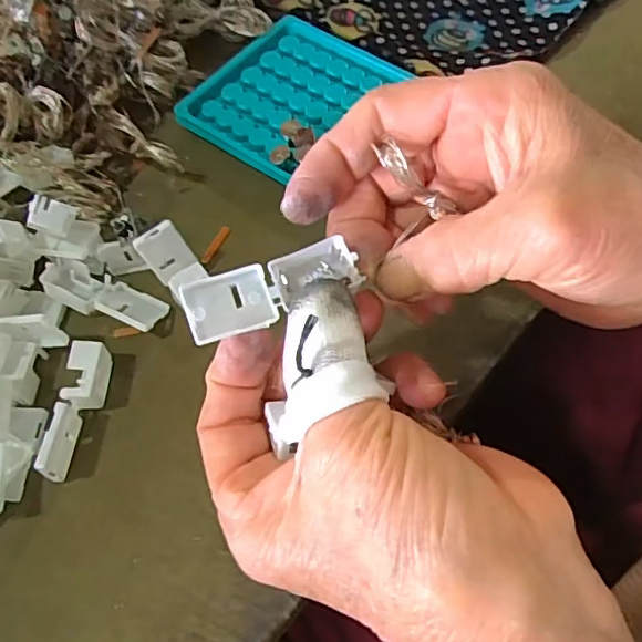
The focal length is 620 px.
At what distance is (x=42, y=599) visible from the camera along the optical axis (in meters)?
0.22

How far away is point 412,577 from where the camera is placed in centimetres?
14.2

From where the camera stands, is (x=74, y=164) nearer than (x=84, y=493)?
No

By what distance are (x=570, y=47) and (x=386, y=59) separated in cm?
10.2

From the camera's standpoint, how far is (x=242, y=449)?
0.19 metres

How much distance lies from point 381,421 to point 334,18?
0.28 metres

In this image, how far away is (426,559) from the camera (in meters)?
0.14

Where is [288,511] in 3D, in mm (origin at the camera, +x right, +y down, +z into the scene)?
(-9, 52, 168)

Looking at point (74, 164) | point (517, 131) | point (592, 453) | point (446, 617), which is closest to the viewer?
point (446, 617)

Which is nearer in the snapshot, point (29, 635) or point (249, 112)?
point (29, 635)

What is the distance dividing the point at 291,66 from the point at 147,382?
19.1 centimetres

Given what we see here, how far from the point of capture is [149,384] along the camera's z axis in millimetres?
263

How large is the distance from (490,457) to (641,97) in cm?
24.5

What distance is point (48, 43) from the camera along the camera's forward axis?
315 millimetres

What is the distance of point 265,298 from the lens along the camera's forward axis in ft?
0.64

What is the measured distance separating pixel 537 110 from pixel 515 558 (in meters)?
0.12

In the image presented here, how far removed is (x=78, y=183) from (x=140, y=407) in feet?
0.38

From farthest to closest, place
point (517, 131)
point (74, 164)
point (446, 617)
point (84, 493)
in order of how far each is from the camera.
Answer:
point (74, 164) → point (84, 493) → point (517, 131) → point (446, 617)

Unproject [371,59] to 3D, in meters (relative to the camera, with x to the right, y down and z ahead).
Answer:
(0.027, -0.143, 0.336)

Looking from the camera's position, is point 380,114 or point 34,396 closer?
point 380,114

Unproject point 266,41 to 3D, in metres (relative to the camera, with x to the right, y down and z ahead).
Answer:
(-0.031, -0.158, 0.348)

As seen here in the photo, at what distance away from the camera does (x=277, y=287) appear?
0.20m

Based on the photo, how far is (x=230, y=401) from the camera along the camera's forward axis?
7.85 inches
